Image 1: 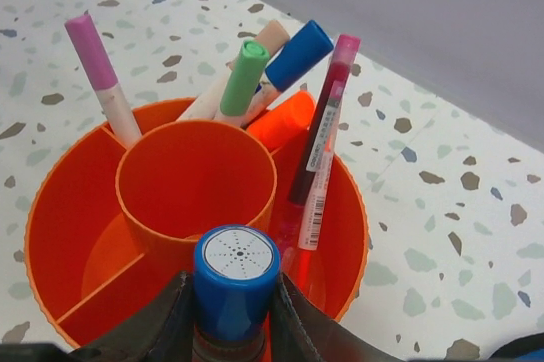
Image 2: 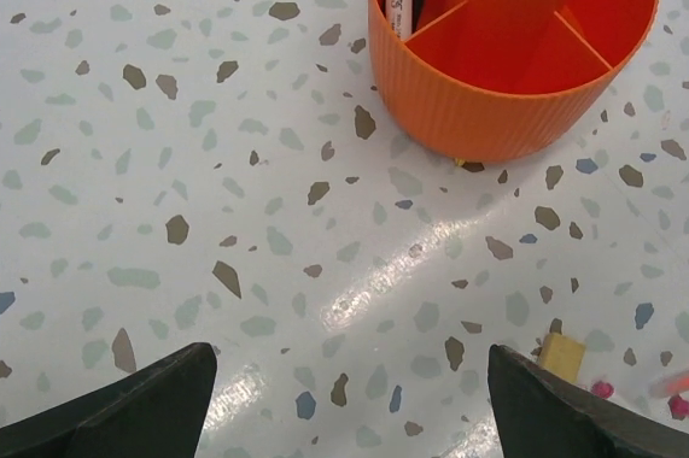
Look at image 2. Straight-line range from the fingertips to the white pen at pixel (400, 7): 205 millimeters.
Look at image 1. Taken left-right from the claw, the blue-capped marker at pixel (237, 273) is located 2 millimeters to the right.
